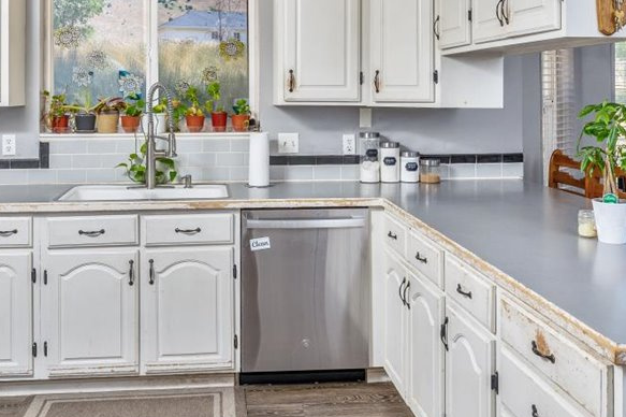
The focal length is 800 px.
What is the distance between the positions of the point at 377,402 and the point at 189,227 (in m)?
1.13

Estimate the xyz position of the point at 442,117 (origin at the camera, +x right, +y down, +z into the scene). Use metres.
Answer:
(0.69, -0.49, 4.34)

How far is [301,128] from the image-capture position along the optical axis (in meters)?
4.26

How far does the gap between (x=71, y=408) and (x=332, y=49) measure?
6.85ft

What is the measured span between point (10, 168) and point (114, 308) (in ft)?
3.54

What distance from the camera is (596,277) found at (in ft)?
6.42

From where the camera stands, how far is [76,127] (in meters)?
4.09

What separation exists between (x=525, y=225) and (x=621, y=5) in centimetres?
78

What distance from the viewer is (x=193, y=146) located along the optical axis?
4.15 metres

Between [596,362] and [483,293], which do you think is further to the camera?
[483,293]

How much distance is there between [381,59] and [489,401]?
2.19 meters

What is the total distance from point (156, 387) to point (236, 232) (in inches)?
32.3

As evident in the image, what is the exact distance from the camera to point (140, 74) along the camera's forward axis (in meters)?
4.18

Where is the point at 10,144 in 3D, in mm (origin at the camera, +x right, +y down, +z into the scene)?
(-1554, -327, 4028)

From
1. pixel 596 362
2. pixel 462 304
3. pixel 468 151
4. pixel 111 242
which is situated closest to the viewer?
pixel 596 362

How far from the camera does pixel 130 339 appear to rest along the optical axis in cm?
352

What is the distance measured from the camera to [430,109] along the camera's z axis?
170 inches

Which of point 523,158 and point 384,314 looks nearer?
point 384,314

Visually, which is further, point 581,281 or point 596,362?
point 581,281

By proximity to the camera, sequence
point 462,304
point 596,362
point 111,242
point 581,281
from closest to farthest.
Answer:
point 596,362
point 581,281
point 462,304
point 111,242

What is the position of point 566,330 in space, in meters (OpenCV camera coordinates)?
(0.51, 0.25, 1.65)

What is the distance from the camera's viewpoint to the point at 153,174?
3898 millimetres

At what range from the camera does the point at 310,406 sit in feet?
11.3
